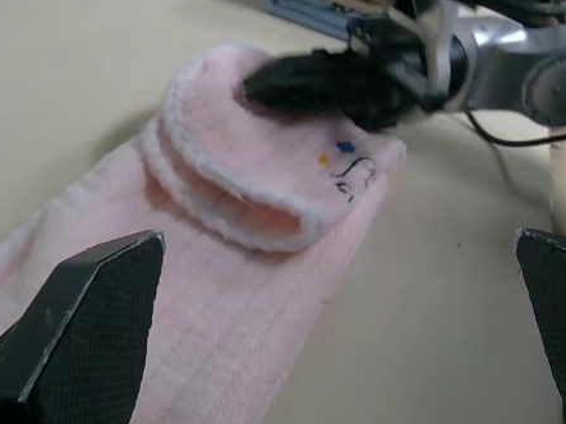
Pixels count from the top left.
How far away from the viewer does the point at 424,18 sit? Round it. Reply in plain English. Answer: The depth is 0.28 metres.
At what distance from the camera does the point at 340,193 appear? Round it. Reply in plain English. Answer: It's 0.26 metres away.
The point at 525,114 to the point at 28,391, how far? Round it. Reply in plain English. Answer: Close to 0.36 metres.
